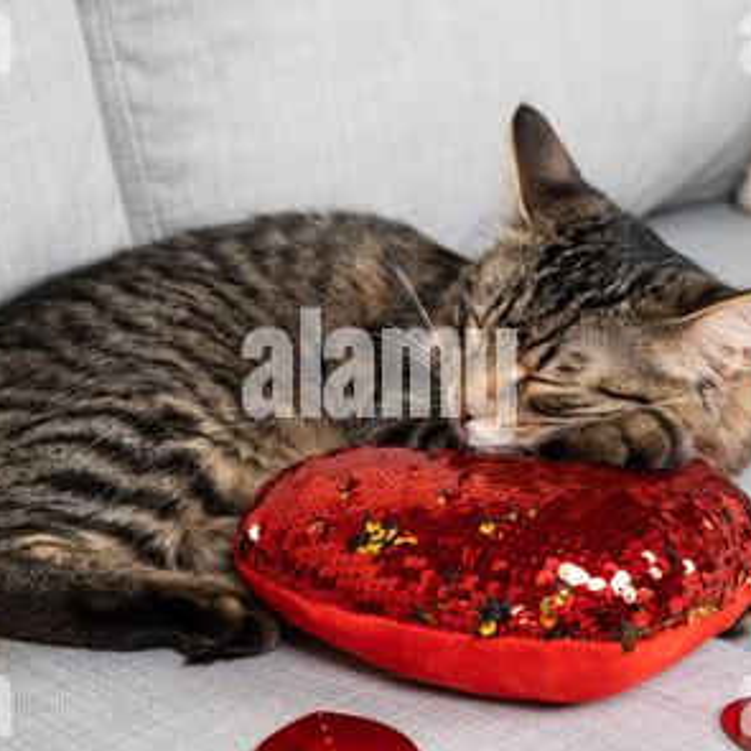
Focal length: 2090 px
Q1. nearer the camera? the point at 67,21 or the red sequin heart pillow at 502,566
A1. The red sequin heart pillow at 502,566.

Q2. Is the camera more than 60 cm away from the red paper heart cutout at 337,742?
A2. Yes.

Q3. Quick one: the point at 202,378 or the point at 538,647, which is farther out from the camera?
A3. The point at 202,378.

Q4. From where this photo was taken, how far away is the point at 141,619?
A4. 81.0 cm.

